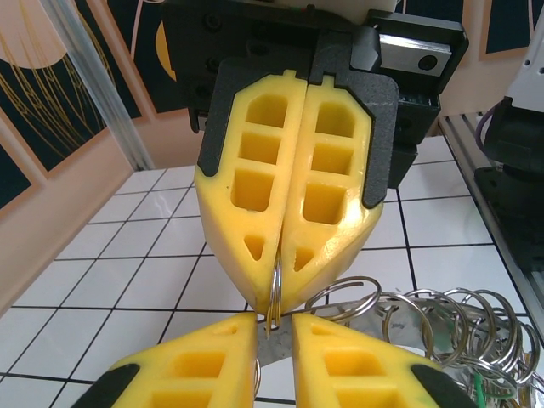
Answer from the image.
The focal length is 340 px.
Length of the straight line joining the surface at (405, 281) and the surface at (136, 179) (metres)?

0.640 metres

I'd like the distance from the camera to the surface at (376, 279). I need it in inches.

15.9 inches

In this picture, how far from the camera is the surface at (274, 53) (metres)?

0.100 metres

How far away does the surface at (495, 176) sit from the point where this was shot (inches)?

19.3 inches

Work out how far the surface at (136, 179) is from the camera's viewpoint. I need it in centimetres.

79.4 centimetres

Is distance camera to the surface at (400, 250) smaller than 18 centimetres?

No

